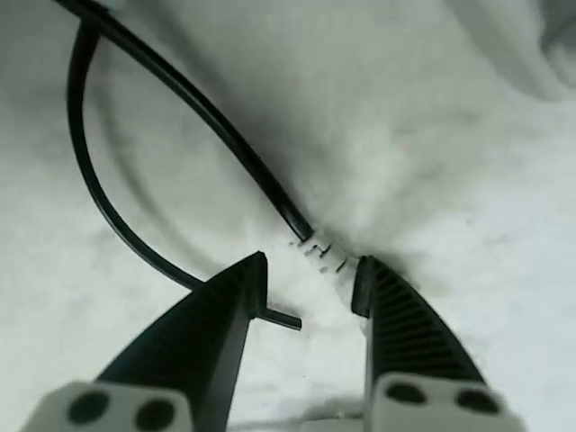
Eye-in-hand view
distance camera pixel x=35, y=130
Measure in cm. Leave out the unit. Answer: 10.8
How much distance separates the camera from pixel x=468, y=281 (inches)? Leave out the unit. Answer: 4.9
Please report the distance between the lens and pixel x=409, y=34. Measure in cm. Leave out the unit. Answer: 9.3
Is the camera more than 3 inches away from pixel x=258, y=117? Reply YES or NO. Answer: YES
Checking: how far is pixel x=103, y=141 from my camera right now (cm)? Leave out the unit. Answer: 10.9
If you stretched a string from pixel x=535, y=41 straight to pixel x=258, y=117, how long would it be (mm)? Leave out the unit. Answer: 66
